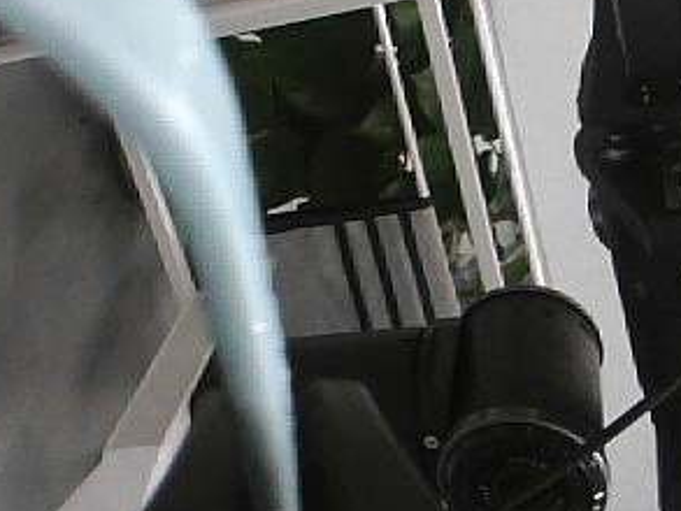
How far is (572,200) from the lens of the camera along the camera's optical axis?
50.08 inches

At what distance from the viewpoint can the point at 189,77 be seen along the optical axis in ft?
0.268

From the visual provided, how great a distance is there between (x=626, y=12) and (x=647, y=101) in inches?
1.22

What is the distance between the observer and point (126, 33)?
0.076 m

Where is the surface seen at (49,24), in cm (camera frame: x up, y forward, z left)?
(1.5, 7.1, 1.8)

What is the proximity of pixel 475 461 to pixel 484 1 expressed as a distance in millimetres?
847

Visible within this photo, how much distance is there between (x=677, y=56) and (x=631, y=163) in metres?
0.039

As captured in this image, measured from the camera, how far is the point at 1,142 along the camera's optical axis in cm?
187.0

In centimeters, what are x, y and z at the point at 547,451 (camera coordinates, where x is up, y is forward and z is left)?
(-7.0, 42.4, -7.4)

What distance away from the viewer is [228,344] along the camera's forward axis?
9.3 cm

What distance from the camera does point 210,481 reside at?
9.5 cm

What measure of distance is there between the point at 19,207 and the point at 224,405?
1875 mm

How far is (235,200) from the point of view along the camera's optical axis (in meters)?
0.089

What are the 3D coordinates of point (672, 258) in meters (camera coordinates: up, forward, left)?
(-0.001, 0.400, -0.113)

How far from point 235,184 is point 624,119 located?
325mm

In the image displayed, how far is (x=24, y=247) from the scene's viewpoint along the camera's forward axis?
191.2cm

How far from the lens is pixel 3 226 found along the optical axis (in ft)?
6.102

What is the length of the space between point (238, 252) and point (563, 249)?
1.233 meters
